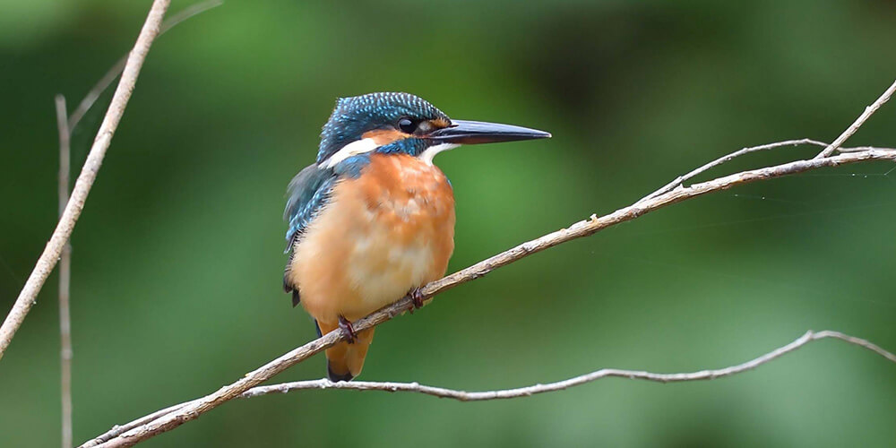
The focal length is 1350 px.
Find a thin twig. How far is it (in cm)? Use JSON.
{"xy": [726, 159], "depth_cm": 39.6}
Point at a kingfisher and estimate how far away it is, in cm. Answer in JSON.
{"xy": [374, 213], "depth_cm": 47.6}
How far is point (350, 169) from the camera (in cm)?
49.1
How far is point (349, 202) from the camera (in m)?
0.479
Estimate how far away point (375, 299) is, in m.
0.483
